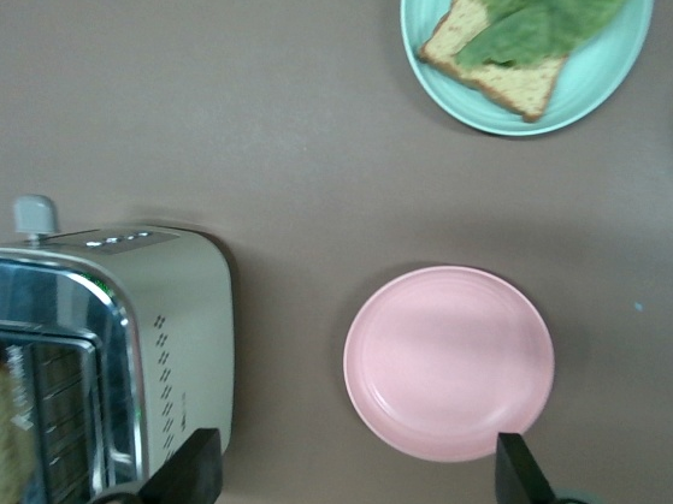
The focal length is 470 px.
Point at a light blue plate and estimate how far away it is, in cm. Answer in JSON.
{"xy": [597, 66], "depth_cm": 39.4}
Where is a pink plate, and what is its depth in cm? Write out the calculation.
Position in the image: (448, 366)
Endpoints: (344, 363), (553, 363)
Span in pixels = 553 - 344 = 209 px
True span: about 20.1 cm
Distance = focal length * true span / span in pixels = 470 * 20.1 / 209 = 45.2 cm
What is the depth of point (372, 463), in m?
0.50
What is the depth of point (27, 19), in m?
0.42
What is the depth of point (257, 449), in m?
0.50
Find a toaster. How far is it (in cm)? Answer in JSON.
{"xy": [116, 313], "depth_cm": 28.9}
